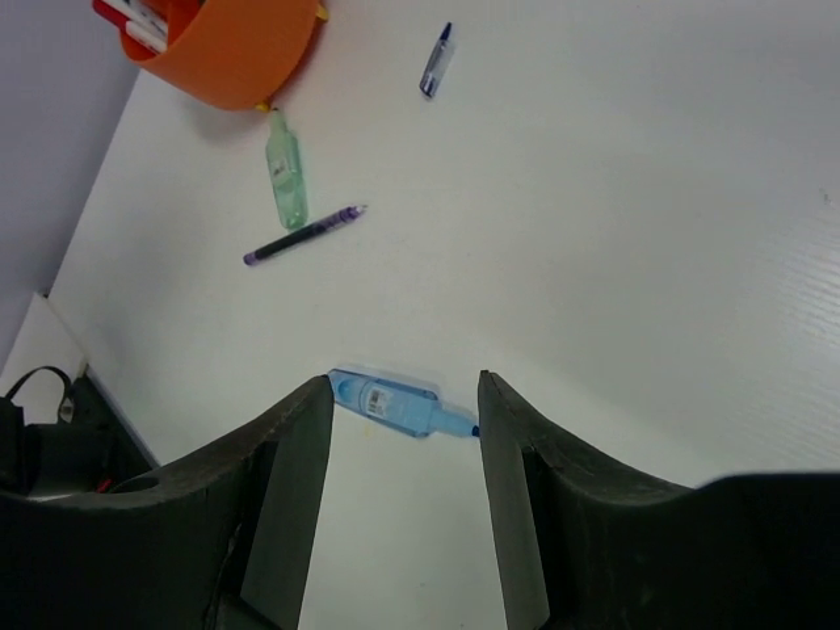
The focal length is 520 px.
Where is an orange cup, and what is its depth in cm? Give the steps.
Position in the image: (231, 53)
Edges: (127, 55), (302, 55)
Apparent size = 302 - 127 = 175 px
True size: about 13.3 cm
Depth = focal length * true size / apparent size = 520 * 13.3 / 175 = 39.5 cm
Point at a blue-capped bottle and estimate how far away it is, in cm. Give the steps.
Position in the image: (410, 410)
Edges: (397, 429), (408, 386)
Apparent size = sqrt((408 - 397)^2 + (429 - 386)^2) = 44 px
True size: about 2.5 cm
Depth = focal length * true size / apparent size = 520 * 2.5 / 44 = 29.5 cm
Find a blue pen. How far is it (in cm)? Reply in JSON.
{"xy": [439, 59], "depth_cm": 33.5}
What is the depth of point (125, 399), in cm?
48.3
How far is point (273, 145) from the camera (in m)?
0.404
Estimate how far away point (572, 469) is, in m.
0.080
